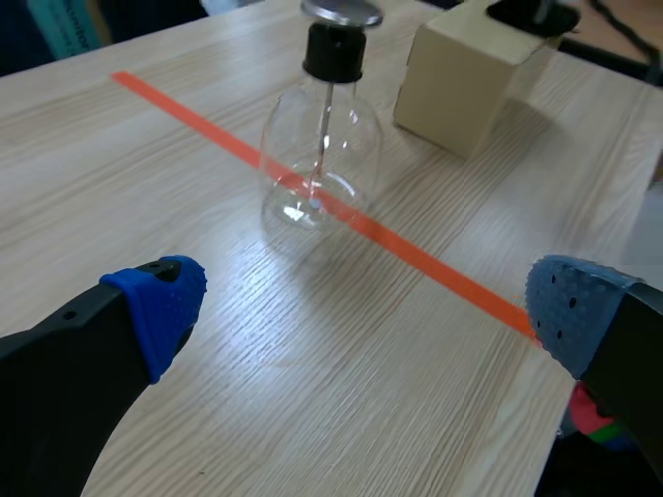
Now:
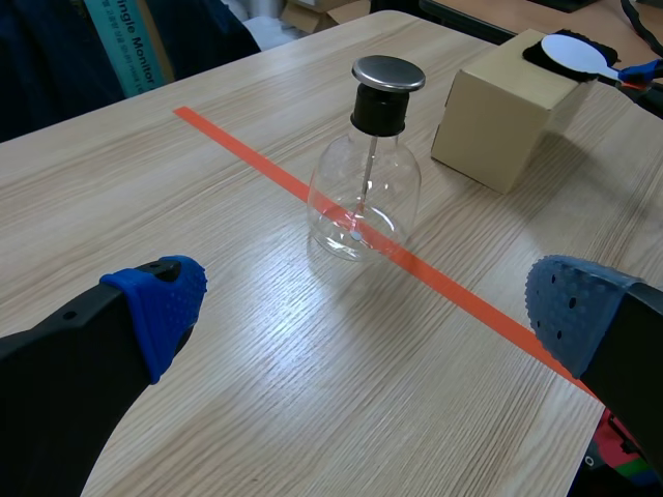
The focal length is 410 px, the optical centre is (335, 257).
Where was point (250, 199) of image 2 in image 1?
[197, 167]
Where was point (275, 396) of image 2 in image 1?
[224, 378]
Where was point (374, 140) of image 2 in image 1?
[330, 89]
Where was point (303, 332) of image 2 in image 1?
[256, 308]
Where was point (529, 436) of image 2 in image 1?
[504, 406]
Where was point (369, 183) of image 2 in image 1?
[325, 141]
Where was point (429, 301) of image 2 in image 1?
[394, 271]
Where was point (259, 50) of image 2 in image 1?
[207, 14]
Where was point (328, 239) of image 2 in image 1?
[284, 208]
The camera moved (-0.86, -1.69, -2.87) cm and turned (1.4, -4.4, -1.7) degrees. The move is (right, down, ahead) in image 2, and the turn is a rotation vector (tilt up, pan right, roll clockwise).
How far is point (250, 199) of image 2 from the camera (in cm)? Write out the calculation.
In image 1: (197, 167)
Lens distortion: small
With the camera's turn undone = (197, 167) rotated by (-1.4, 4.4, 1.7) degrees = (234, 176)
Disparity in y = 176 - 199 = -23 px
Pixels from centre = 176 - 257 = -81 px
Depth = (focal length * move down - pixels from centre * move ahead) / disparity = (410 * (-1.69) - (-81) * (-2.87)) / (-23) = (-692.9 - 232.47) / (-23) = -925.37 / (-23) = 40.2 cm
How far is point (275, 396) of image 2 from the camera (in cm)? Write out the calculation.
In image 1: (224, 378)
Lens distortion: small
With the camera's turn undone = (224, 378) rotated by (-1.4, 4.4, 1.7) degrees = (253, 384)
Disparity in x = 253 - 275 = -22 px
Pixels from centre = 253 - 335 = -82 px
Depth = (focal length * move right - pixels from centre * move ahead) / disparity = (410 * (-0.86) - (-82) * (-2.87)) / (-22) = (-352.6 - 235.34) / (-22) = -587.94 / (-22) = 26.7 cm
